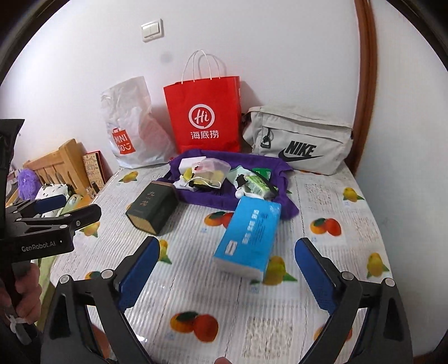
The depth at the grey Nike bag at column 297, row 143 is 46.9 cm.
Measured from the camera, the red paper bag at column 204, row 118 is 51.2 cm away.
The depth of the green packet at column 259, row 188 is 39.8 cm.
